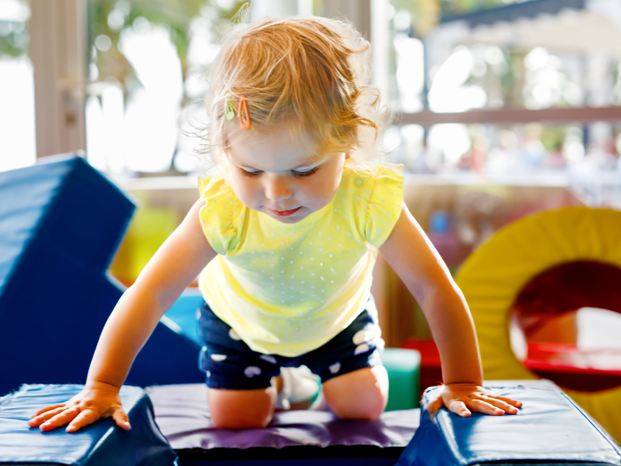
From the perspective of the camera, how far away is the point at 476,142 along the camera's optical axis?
7.08 ft

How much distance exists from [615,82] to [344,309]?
147 cm

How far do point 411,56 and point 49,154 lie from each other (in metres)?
1.37

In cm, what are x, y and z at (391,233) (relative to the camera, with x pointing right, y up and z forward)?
(12, 0, 89)

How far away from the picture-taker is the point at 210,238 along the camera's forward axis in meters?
0.89

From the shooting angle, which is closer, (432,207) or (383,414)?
(383,414)

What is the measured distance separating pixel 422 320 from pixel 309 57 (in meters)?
1.40

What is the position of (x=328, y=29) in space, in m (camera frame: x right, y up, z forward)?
(0.03, 0.29, 0.83)

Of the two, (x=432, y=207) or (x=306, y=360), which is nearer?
(x=306, y=360)

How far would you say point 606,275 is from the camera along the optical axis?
149 cm

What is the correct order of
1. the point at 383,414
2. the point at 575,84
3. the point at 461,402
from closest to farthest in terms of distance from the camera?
1. the point at 461,402
2. the point at 383,414
3. the point at 575,84

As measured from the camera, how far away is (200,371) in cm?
131

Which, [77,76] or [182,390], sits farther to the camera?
[77,76]

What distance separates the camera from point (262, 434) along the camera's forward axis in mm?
977

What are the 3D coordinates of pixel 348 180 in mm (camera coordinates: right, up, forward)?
(62, 85, 945)

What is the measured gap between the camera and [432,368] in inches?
61.8

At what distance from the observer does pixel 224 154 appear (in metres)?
0.83

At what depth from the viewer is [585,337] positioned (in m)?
2.57

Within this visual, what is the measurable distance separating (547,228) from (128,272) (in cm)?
141

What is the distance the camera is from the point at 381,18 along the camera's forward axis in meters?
2.05

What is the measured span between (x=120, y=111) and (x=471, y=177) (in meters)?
1.34

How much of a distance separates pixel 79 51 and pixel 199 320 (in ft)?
4.40

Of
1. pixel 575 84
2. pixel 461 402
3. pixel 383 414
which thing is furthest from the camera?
pixel 575 84
